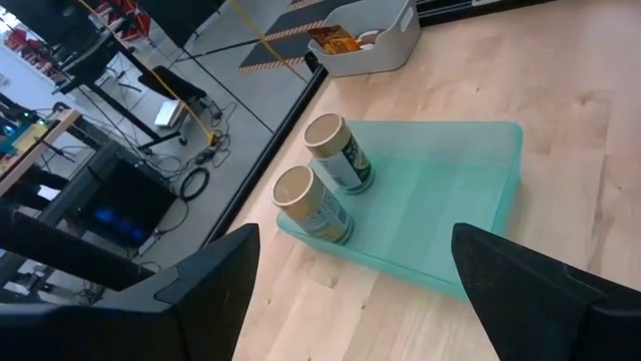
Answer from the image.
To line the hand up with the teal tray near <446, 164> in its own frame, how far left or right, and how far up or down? Go 15.1 cm to the right and 6.7 cm down.
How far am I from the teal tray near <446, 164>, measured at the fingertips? 35.5 cm from the fingertips.
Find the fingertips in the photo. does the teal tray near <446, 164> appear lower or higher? The teal tray near <446, 164> is higher in the photo.
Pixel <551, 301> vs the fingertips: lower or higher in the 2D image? In the 2D image, pixel <551, 301> appears lower than the fingertips.
